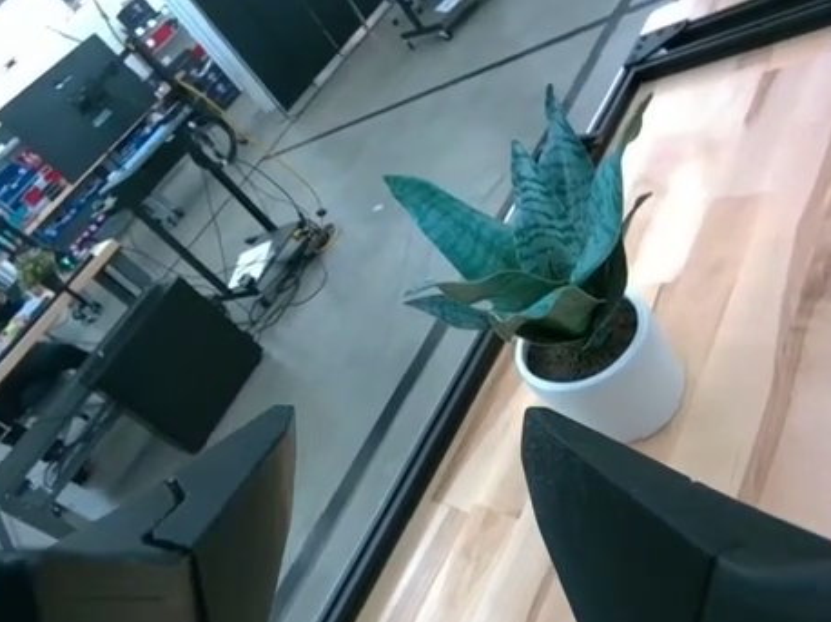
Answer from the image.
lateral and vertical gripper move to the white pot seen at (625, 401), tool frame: right 7 inches, down 5 inches
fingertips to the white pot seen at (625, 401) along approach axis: 10 inches
